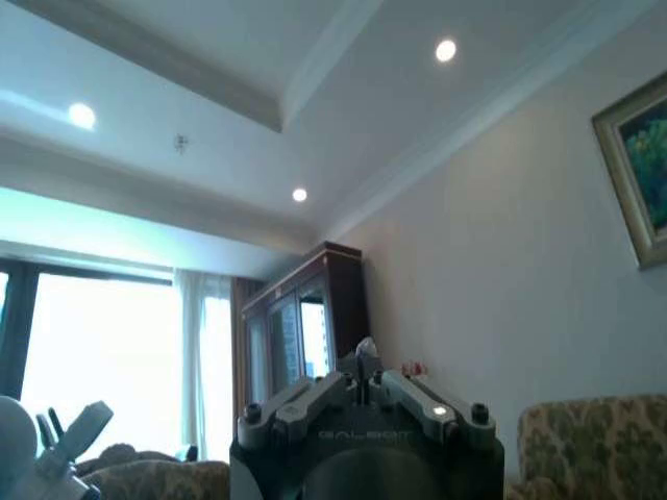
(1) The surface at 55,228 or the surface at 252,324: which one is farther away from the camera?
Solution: The surface at 252,324
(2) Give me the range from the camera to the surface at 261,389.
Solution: About 3.45 m
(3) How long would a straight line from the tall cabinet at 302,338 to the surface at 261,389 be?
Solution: About 0.84 m
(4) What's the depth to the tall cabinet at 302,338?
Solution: About 2.96 m
